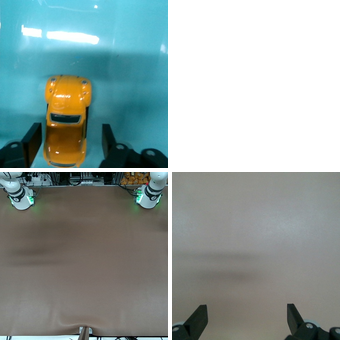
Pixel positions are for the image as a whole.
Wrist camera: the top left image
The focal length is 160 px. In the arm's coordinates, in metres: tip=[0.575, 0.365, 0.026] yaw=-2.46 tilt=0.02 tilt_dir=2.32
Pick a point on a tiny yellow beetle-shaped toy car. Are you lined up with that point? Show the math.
Tiny yellow beetle-shaped toy car: pixel (66, 120)
Spot straight below the gripper: (71, 137)
Gap right in the picture ~ -0.004 m
Gap up in the picture ~ 0.020 m
Picture right, in the arm's axes = (cos(yaw), sin(yaw)) = (cos(-2.46), sin(-2.46)) = (-0.777, -0.630)
Picture up, in the arm's axes = (-sin(yaw), cos(yaw)) = (0.630, -0.777)
Move = gap right * picture right + gap up * picture up = -0.004 * (-0.777, -0.630) + 0.020 * (0.630, -0.777) = (0.016, -0.013) m
New position = tip + move = (0.575, 0.365) + (0.016, -0.013) = (0.591, 0.352) m
Distance to move = sqrt(0.016**2 + (-0.013)**2) = 0.021 m
Lined up (within 0.02 m)? 0.021 >= 0.02, so no
